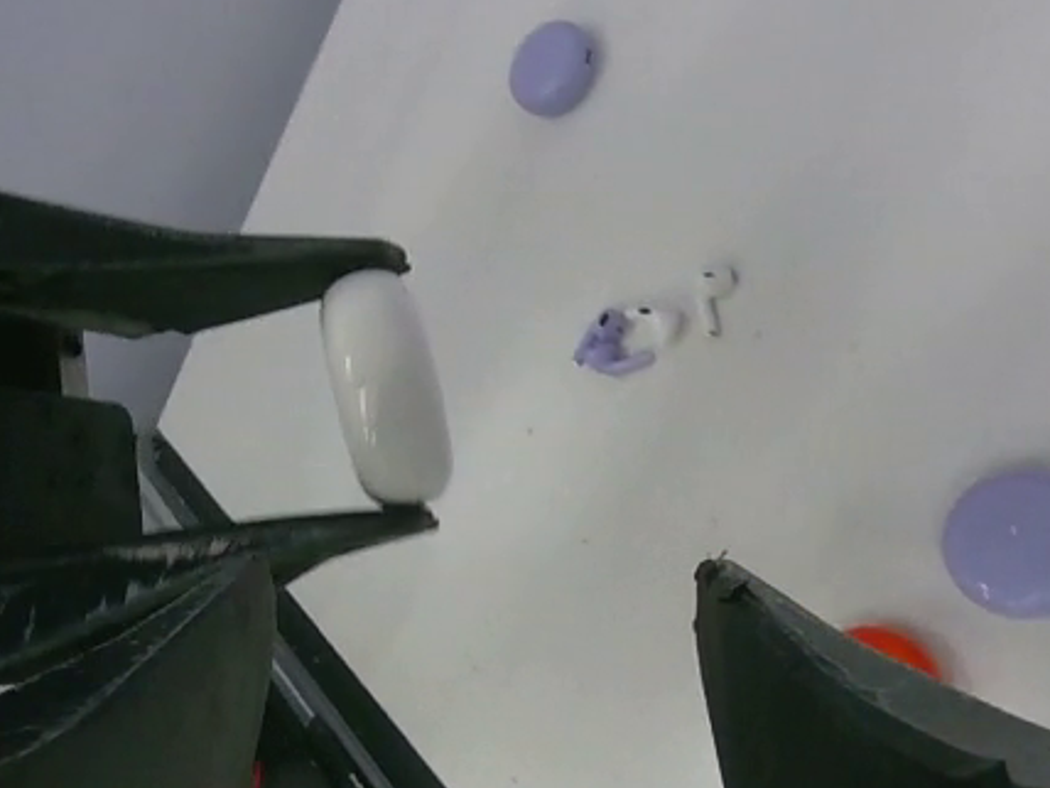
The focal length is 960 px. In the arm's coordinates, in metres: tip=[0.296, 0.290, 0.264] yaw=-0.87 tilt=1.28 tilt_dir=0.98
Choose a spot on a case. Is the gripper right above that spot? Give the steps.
Case: at (386, 391)
Spot straight below the gripper: (970, 667)
Offset right in the picture ≈ -0.024 m
Offset up in the picture ≈ 0.038 m
Picture right, in the arm's axes = (cos(yaw), sin(yaw)) = (cos(-0.87), sin(-0.87)) = (0.645, -0.764)
Picture up, in the arm's axes = (-sin(yaw), cos(yaw)) = (0.764, 0.645)
Move = offset right · picture right + offset up · picture up = -0.024 · (0.645, -0.764) + 0.038 · (0.764, 0.645) = (0.014, 0.043) m
Goal = tip + move = (0.296, 0.290) + (0.014, 0.043) = (0.310, 0.333) m
Length of the move = √(0.014² + 0.043²) = 0.045 m
Lined up (within 0.02 m)? 0.045 ≥ 0.02, so no
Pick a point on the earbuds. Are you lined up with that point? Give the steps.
Earbuds: at (624, 335)
Spot straight below the gripper: (970, 667)
Offset right in the picture ≈ -0.132 m
Offset up in the picture ≈ 0.161 m
Picture right, in the arm's axes = (cos(yaw), sin(yaw)) = (cos(-0.87), sin(-0.87)) = (0.645, -0.764)
Picture up, in the arm's axes = (-sin(yaw), cos(yaw)) = (0.764, 0.645)
Move = offset right · picture right + offset up · picture up = -0.132 · (0.645, -0.764) + 0.161 · (0.764, 0.645) = (0.038, 0.205) m
Goal = tip + move = (0.296, 0.290) + (0.038, 0.205) = (0.334, 0.495) m
Length of the move = √(0.038² + 0.205²) = 0.208 m
Lined up (within 0.02 m)? 0.208 ≥ 0.02, so no
